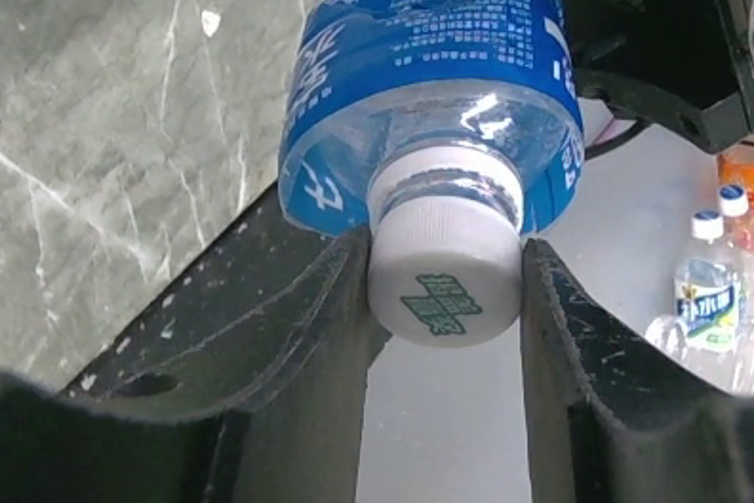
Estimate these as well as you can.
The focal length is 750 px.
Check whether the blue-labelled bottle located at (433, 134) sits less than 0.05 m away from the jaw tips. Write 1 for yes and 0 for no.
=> 1
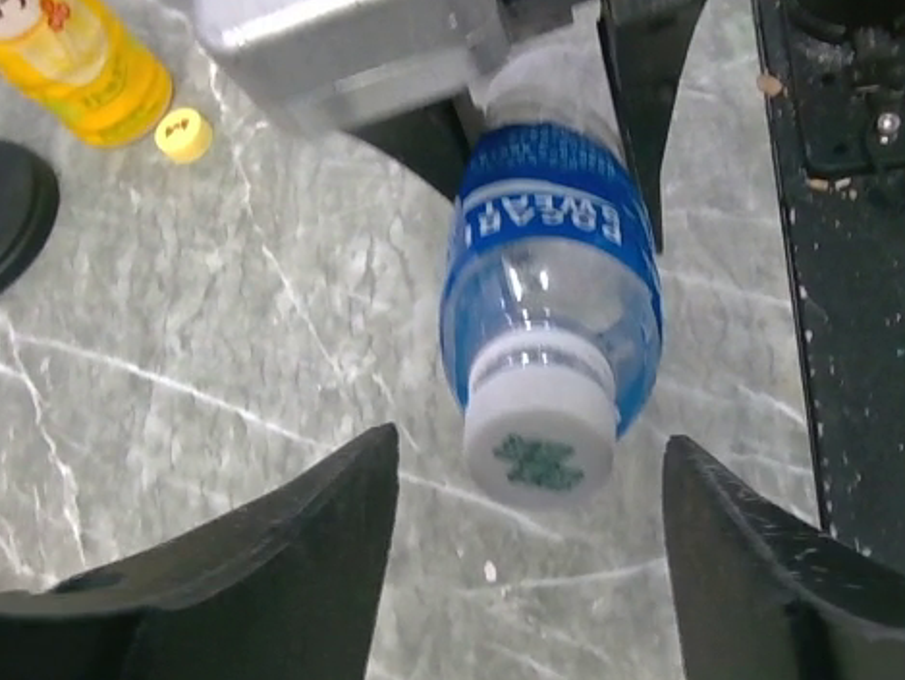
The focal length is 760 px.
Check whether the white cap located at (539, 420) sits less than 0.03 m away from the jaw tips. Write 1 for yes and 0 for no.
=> 1
